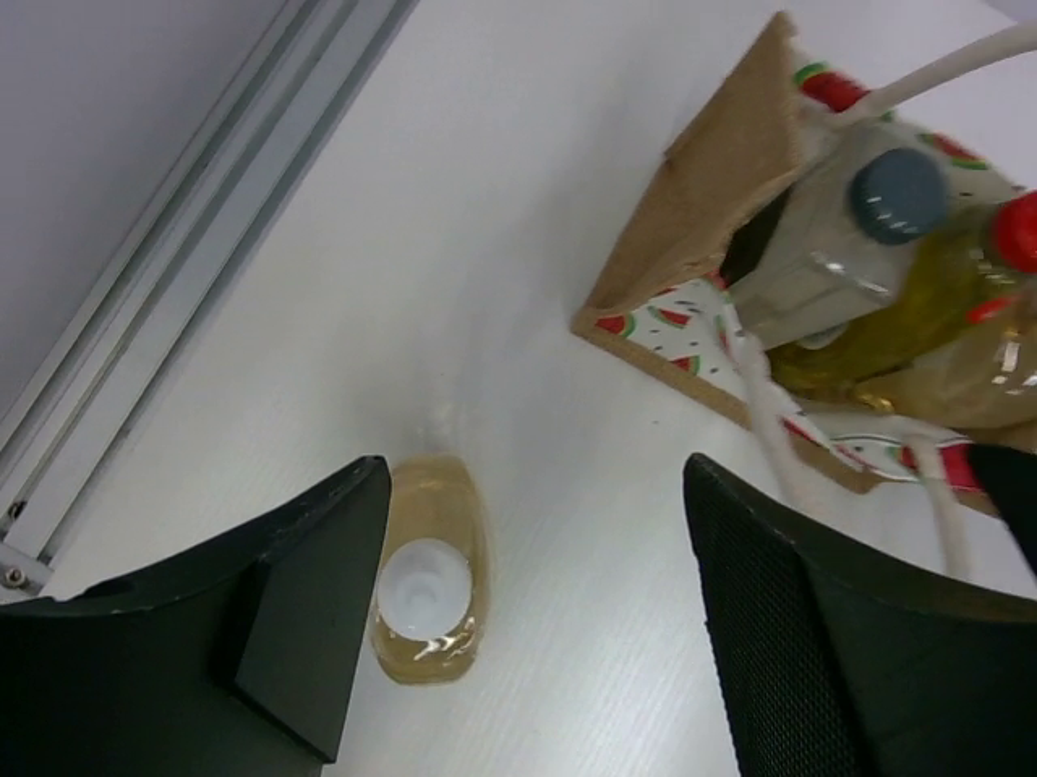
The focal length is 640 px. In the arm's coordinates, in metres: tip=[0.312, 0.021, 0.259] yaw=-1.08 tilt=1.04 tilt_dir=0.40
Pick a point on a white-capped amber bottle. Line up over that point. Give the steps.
White-capped amber bottle: at (433, 570)
Going straight down, the gripper lands at: (478, 483)
Gap right in the picture ≈ -0.023 m
Gap up in the picture ≈ -0.031 m
Picture right, in the arm's axes = (cos(yaw), sin(yaw)) = (cos(-1.08), sin(-1.08)) = (0.471, -0.882)
Picture up, in the arm's axes = (-sin(yaw), cos(yaw)) = (0.882, 0.471)
Move = gap right × picture right + gap up × picture up = -0.023 × (0.471, -0.882) + (-0.031) × (0.882, 0.471) = (-0.038, 0.006) m
Target = tip + move = (0.312, 0.021) + (-0.038, 0.006) = (0.274, 0.027) m
Distance to move = √((-0.038)² + 0.006²) = 0.038 m
Already lined up (within 0.02 m)? 0.038 ≥ 0.02, so no
